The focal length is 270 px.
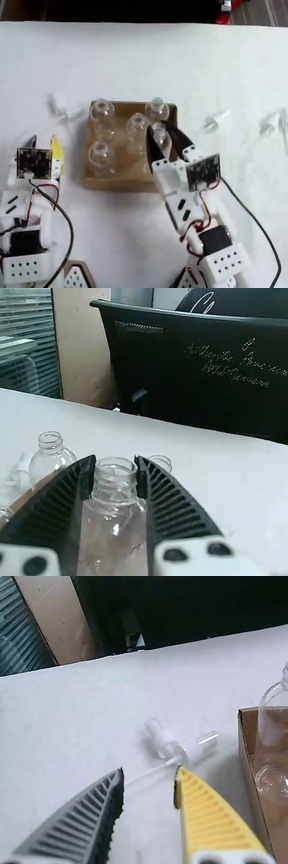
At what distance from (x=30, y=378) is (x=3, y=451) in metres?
0.798

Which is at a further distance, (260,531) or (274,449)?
(274,449)

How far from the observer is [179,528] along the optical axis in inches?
3.52

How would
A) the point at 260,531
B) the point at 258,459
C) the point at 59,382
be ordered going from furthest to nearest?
the point at 59,382, the point at 258,459, the point at 260,531

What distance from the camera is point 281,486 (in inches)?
15.14

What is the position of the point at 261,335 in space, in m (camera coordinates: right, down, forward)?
(0.194, -0.159, 0.460)

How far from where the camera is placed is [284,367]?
1.614 feet

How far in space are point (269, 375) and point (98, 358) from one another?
101.9 centimetres

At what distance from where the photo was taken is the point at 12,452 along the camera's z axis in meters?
0.430

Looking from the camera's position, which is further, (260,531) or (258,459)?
(258,459)

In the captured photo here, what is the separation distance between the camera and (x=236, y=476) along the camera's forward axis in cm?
40.2

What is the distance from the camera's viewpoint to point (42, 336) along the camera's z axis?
1164mm

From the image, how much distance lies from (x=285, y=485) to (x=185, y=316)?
1.080 feet

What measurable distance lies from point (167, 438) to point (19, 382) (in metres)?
0.839

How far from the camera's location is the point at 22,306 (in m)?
1.053

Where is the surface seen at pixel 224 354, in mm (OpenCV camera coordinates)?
(148, -143, 511)

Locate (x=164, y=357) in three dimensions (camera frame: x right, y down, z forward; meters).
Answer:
(0.043, -0.156, 0.568)

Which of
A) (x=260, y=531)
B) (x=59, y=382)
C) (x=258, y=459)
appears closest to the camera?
(x=260, y=531)

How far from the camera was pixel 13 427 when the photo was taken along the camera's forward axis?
510 millimetres

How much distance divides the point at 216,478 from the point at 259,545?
116mm

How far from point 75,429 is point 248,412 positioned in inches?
13.99

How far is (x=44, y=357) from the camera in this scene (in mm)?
1196
